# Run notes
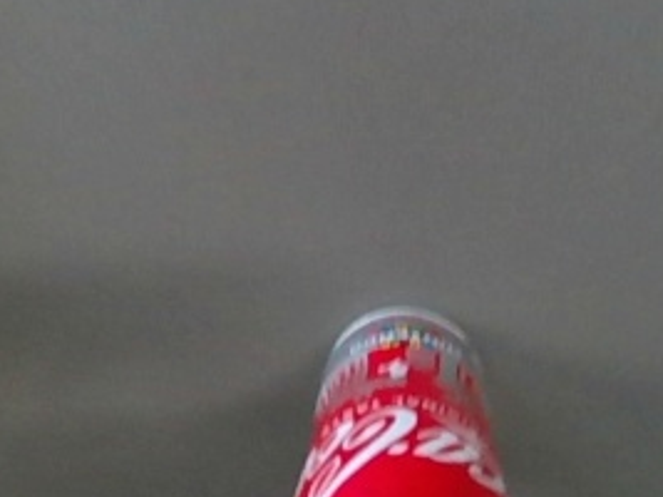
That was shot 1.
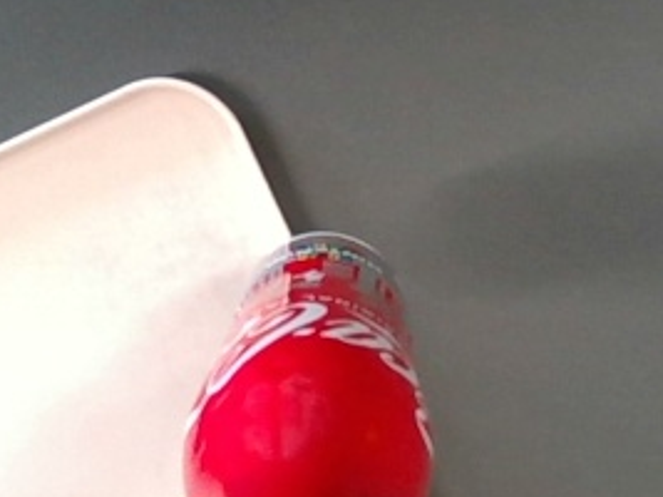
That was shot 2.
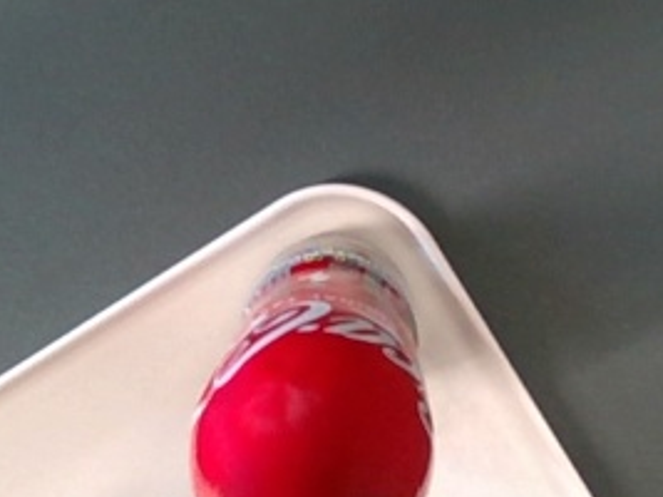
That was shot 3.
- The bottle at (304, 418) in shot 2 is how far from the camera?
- 16.0 centimeters.
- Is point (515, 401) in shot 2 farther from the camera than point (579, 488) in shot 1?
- Yes.
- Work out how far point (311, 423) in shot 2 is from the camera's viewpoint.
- 15.9 centimeters.
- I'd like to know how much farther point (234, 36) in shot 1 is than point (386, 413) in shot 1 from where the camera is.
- 6.4 centimeters.
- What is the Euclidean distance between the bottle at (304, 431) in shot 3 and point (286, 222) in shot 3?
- 14.8 centimeters.
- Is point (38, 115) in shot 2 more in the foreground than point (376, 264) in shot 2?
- No.
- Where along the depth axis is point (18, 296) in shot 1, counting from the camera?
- 30.2 centimeters.
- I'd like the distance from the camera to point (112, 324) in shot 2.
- 40.0 centimeters.
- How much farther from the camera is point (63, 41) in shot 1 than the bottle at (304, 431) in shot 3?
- 12.7 centimeters.
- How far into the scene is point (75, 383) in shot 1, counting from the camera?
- 30.8 centimeters.
